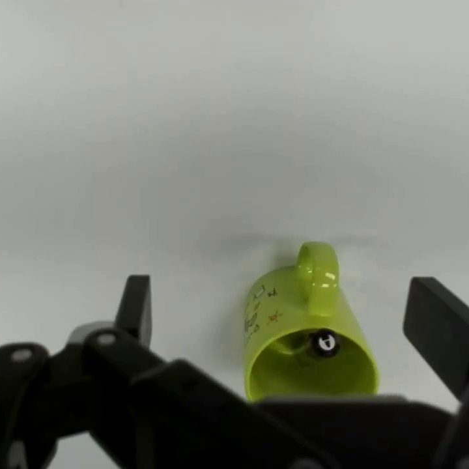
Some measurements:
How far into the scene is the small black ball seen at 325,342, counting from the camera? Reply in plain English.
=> From where the picture was taken, the small black ball seen at 325,342 is about 0.272 metres away.
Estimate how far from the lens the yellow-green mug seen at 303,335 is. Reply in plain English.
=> From the lens, the yellow-green mug seen at 303,335 is about 0.375 metres away.
